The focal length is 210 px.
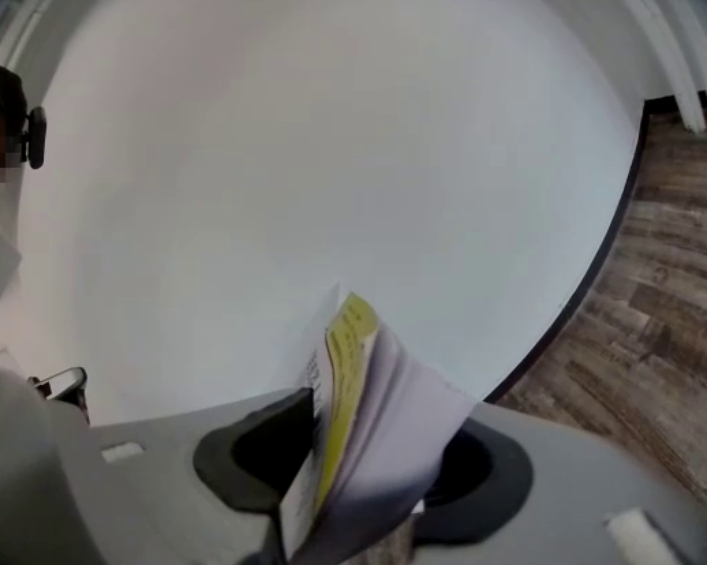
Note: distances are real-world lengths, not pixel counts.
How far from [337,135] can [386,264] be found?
290mm

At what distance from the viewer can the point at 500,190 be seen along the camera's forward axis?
40.6cm

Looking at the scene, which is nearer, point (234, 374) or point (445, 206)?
point (445, 206)

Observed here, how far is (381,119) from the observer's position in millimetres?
368

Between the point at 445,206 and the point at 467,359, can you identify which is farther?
the point at 467,359

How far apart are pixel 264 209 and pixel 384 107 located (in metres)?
0.331

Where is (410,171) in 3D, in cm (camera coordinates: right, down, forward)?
(11.7, -23.3, 39.9)

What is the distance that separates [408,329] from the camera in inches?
19.69

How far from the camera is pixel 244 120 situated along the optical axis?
0.357 m

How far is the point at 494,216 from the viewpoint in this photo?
0.425 meters

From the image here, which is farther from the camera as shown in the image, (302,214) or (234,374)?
(234,374)

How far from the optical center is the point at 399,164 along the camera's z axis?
395 mm

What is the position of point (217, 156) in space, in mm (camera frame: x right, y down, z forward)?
(-297, -281, 374)

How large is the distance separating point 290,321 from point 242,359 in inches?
7.93

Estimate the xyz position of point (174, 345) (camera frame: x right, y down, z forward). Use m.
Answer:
(-0.552, 0.187, 0.504)

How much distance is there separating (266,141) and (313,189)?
0.480 feet

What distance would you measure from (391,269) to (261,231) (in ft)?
0.975

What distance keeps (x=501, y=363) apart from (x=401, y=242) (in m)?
0.537

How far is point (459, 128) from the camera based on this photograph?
1.215 ft

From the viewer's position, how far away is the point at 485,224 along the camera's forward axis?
431 millimetres

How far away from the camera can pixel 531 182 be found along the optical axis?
39.6 cm
